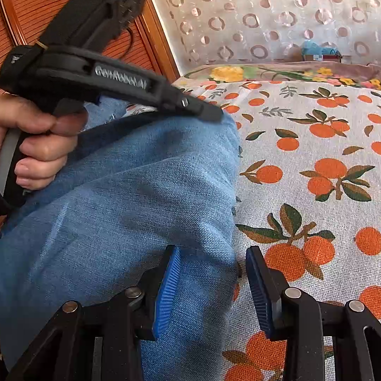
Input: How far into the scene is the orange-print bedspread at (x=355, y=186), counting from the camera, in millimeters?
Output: 127 mm.
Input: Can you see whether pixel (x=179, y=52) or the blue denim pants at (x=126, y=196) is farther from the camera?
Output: Pixel (x=179, y=52).
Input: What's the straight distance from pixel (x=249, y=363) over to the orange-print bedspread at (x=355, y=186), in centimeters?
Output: 13.6 cm.
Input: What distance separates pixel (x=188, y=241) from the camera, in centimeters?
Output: 11.6 cm.
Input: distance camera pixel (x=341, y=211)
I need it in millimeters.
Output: 119 mm.
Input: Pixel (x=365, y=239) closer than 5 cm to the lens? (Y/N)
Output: N.
